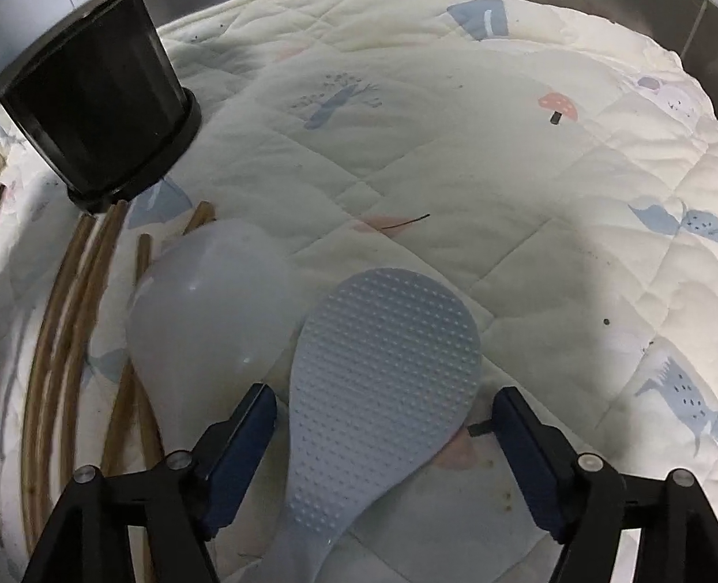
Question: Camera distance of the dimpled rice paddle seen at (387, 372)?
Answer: The camera's distance to the dimpled rice paddle seen at (387, 372) comes out to 12.0 centimeters.

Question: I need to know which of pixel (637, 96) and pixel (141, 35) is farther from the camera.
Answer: Looking at pixel (637, 96) and pixel (141, 35), the one further back is pixel (637, 96).

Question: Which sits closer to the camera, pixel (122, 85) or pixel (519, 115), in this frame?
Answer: Depth-wise, of pixel (122, 85) and pixel (519, 115), the nearer is pixel (122, 85).

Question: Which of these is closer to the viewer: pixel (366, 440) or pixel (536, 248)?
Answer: Of pixel (366, 440) and pixel (536, 248), the shallower in depth is pixel (366, 440).

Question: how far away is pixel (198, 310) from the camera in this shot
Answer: Relative to the camera, pixel (198, 310) sits at a depth of 13.2 centimeters.

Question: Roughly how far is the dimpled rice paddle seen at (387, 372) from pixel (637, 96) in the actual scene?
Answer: The distance from the dimpled rice paddle seen at (387, 372) to pixel (637, 96) is 26.3 centimeters.

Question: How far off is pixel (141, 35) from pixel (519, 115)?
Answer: As the crow flies, pixel (519, 115) to pixel (141, 35) is 22.0 centimeters.

